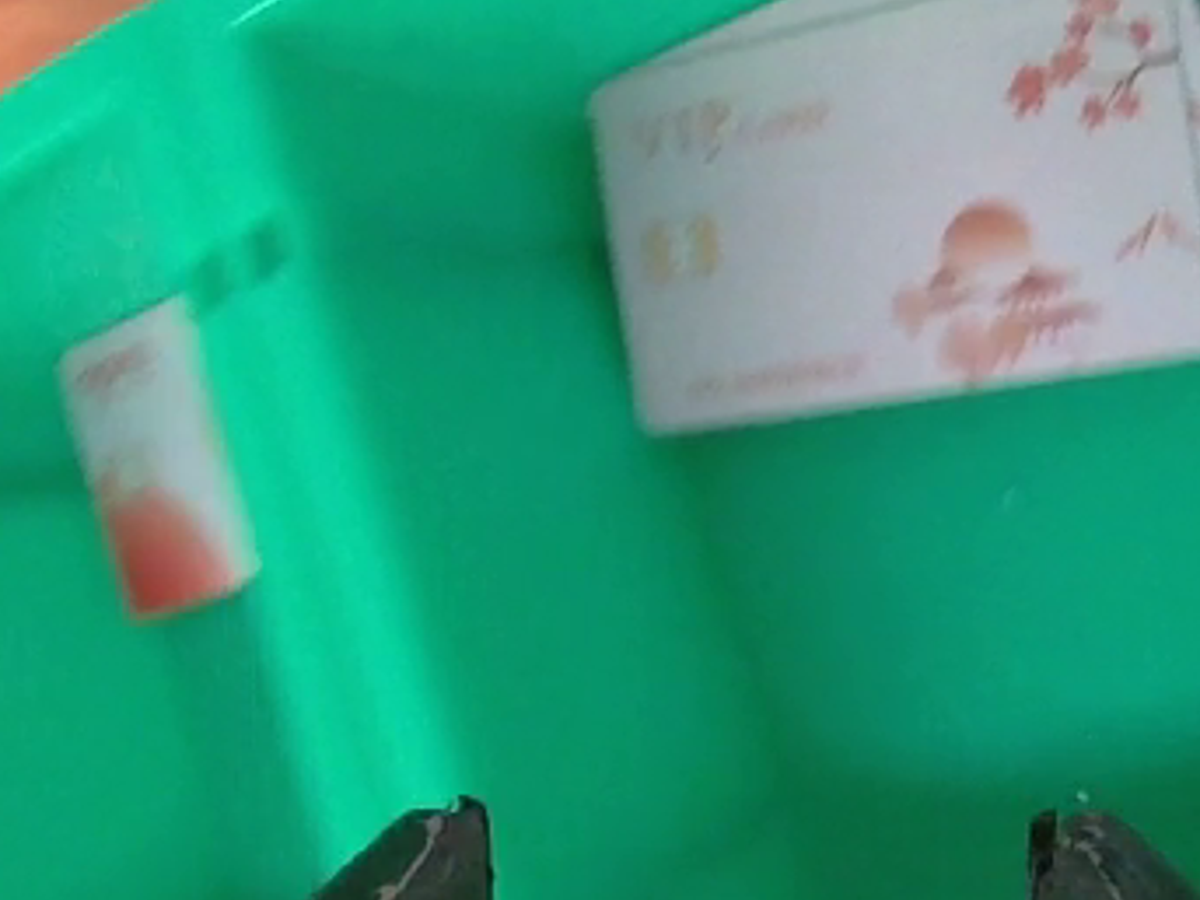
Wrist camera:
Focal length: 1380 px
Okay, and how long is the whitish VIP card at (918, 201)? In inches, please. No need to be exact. About 3in
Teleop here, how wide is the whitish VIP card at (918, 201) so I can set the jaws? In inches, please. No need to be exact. About 2in
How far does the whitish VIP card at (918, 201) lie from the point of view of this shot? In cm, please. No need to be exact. About 19cm
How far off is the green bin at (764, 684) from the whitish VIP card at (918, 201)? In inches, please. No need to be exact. About 3in
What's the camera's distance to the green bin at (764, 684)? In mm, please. About 219mm
